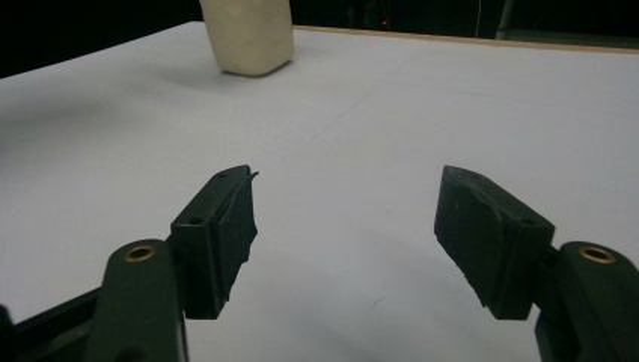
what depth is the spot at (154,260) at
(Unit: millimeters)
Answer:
Maybe 66 mm.
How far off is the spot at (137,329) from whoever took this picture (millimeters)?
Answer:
About 50 mm.
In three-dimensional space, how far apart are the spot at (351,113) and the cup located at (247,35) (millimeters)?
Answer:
approx 152 mm
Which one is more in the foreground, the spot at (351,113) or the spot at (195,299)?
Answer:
The spot at (195,299), I think.
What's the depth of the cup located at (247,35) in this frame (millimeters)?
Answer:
About 346 mm.
